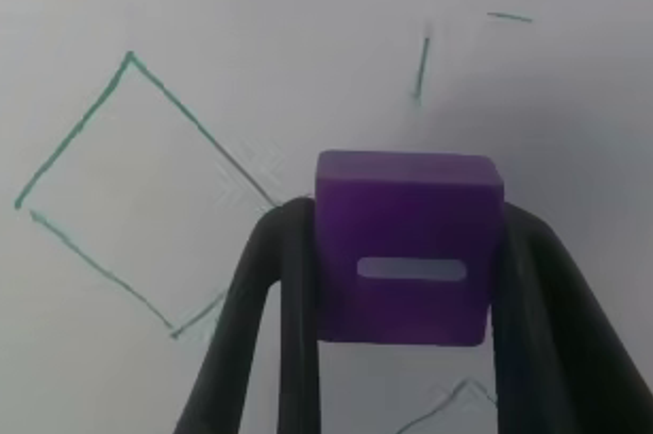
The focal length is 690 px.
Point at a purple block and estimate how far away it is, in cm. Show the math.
Position in the image: (405, 205)
Edge pixels: (405, 344), (410, 154)
Size in the image = √((410 − 405)² + (344 − 154)²) = 190 px
Actual size ≈ 3.2 cm
Depth = focal length × actual size ÷ size in the image = 690 × 3.2 ÷ 190 = 11.6 cm
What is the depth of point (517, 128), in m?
0.15
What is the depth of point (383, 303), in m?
0.12
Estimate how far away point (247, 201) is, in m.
0.15
